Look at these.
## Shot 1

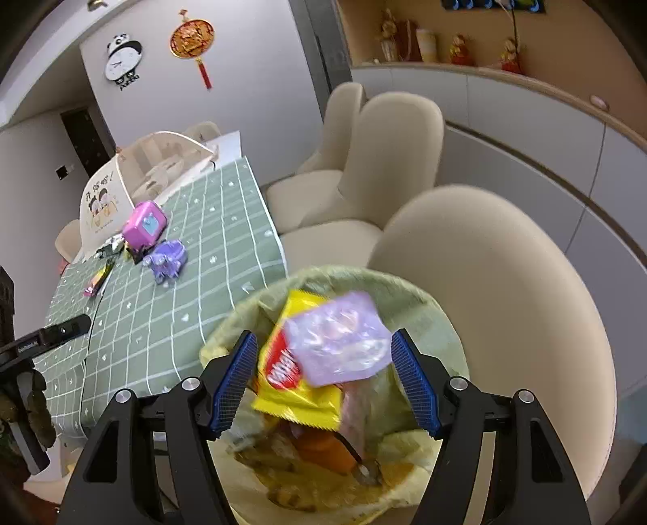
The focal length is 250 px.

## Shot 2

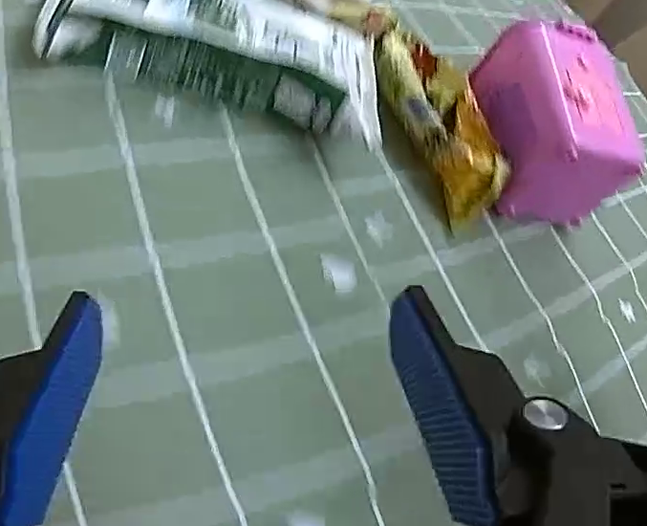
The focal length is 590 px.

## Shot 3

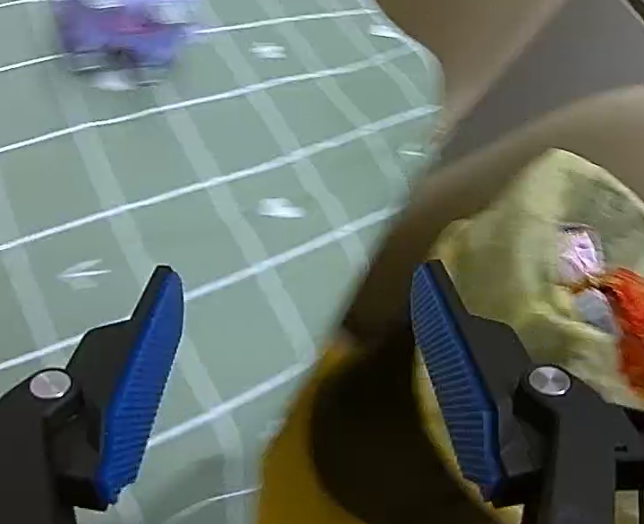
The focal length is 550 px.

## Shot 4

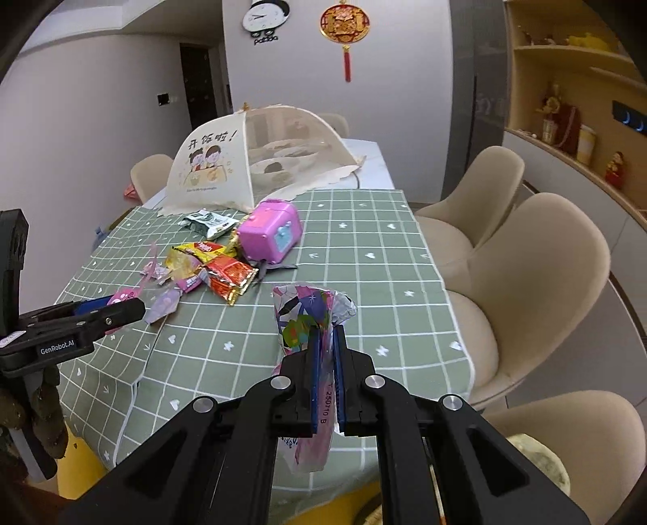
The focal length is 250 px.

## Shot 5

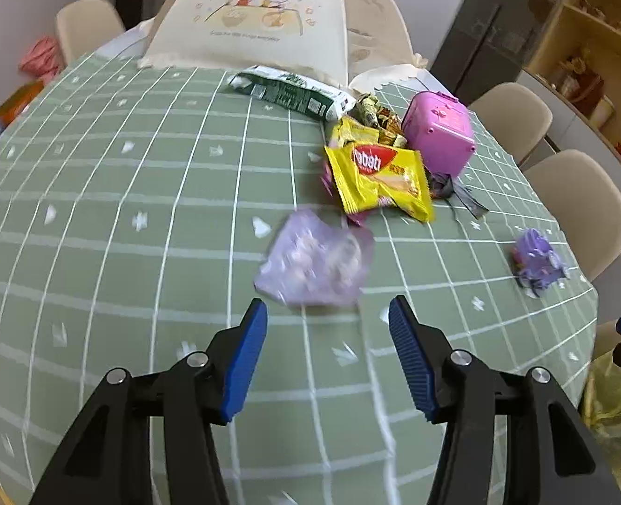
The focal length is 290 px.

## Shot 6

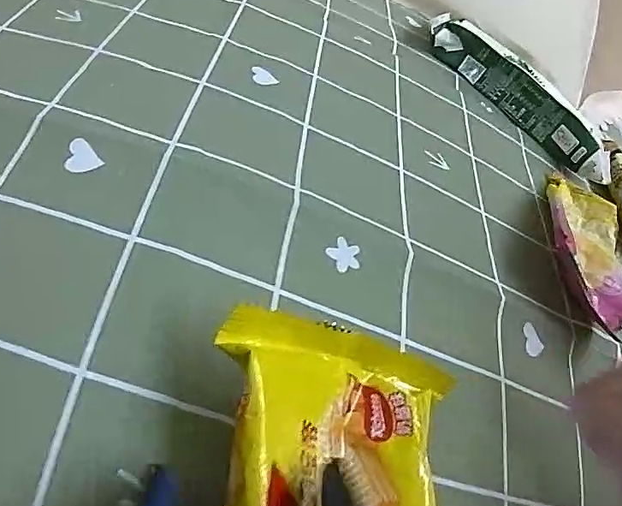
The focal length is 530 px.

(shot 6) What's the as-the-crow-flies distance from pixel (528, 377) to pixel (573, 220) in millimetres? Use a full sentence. The distance of pixel (528, 377) from pixel (573, 220) is about 102 mm.
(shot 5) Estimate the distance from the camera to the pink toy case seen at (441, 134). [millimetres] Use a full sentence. Measured from the camera, the pink toy case seen at (441, 134) is 265 mm away.
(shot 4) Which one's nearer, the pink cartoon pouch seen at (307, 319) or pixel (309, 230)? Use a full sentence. The pink cartoon pouch seen at (307, 319) and pixel (309, 230) differ in depth, and the closer of them is the pink cartoon pouch seen at (307, 319).
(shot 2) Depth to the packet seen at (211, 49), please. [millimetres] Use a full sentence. Measured from the camera, the packet seen at (211, 49) is 240 mm away.
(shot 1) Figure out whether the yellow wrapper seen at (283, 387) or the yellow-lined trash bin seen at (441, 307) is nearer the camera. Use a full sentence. The nearer to the camera, of the yellow-lined trash bin seen at (441, 307) and the yellow wrapper seen at (283, 387), is the yellow wrapper.
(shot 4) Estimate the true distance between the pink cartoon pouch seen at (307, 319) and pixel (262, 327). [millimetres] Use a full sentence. The 3D distance between the pink cartoon pouch seen at (307, 319) and pixel (262, 327) comes to 220 mm.
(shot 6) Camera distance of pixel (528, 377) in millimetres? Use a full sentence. The distance from the camera to pixel (528, 377) is 206 mm.
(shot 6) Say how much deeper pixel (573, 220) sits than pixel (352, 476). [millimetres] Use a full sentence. The distance from the camera to pixel (573, 220) exceeds that to pixel (352, 476) by 141 mm.
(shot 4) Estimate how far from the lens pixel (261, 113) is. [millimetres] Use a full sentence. Pixel (261, 113) is at a depth of 701 mm.
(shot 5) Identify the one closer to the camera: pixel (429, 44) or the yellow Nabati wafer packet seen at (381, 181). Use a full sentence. When pixel (429, 44) and the yellow Nabati wafer packet seen at (381, 181) are compared by distance to the camera, the closer is the yellow Nabati wafer packet seen at (381, 181).
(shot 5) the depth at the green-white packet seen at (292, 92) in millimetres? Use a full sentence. The camera sees the green-white packet seen at (292, 92) at a depth of 310 mm.
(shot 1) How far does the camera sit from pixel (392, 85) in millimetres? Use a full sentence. Pixel (392, 85) has a depth from the camera of 787 mm.
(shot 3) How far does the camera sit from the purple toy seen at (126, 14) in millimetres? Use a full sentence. The range from the camera to the purple toy seen at (126, 14) is 228 mm.
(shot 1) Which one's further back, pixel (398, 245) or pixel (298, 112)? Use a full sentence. For pixel (398, 245) versus pixel (298, 112), the deeper object is pixel (298, 112).
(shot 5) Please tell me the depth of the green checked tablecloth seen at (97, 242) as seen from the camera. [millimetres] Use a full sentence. The distance between the lens and the green checked tablecloth seen at (97, 242) is 175 mm.
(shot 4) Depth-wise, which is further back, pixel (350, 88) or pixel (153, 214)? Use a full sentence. Of pixel (350, 88) and pixel (153, 214), the more distant from the viewpoint is pixel (350, 88).
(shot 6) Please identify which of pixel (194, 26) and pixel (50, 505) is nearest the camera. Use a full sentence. Depth-wise, of pixel (194, 26) and pixel (50, 505), the nearer is pixel (50, 505).
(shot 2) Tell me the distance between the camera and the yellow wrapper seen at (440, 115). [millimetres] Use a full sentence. The scene depth at the yellow wrapper seen at (440, 115) is 301 mm.
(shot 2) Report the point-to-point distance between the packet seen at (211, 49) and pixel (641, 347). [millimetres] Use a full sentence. As the crow flies, the packet seen at (211, 49) to pixel (641, 347) is 292 mm.
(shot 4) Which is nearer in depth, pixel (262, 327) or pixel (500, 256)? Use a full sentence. Between pixel (500, 256) and pixel (262, 327), the nearer to the camera turns out to be pixel (262, 327).
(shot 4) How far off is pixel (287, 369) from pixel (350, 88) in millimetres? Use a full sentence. Measured point to point, pixel (350, 88) and pixel (287, 369) are 2055 mm apart.
